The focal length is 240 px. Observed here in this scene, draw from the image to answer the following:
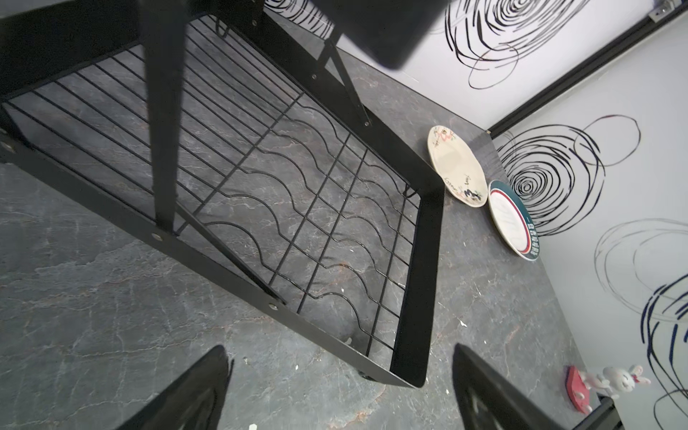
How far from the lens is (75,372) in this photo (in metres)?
0.165

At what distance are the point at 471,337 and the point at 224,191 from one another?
1.362 ft

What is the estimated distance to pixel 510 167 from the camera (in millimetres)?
786

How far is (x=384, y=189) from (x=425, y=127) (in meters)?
0.295

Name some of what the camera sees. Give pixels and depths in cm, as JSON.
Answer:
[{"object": "dish rack", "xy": [415, 290], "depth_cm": 30.1}]

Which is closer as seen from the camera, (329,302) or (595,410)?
(329,302)

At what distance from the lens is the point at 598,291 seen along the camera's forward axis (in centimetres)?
58.1

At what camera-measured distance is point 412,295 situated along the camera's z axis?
0.299m

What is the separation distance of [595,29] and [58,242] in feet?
3.304

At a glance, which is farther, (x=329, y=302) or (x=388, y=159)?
(x=388, y=159)

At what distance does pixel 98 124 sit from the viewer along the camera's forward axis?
0.732ft

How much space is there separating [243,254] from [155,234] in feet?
0.296

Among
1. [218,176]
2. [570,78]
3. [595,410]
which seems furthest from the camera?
[570,78]

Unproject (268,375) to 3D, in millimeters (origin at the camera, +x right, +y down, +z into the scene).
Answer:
(-68, 136, 224)

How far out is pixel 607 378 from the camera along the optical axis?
0.458 m

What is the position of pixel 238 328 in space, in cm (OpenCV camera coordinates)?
(-9.6, 9.6, 22.5)

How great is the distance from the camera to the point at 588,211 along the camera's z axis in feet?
2.019

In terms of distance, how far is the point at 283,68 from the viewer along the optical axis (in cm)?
34.1
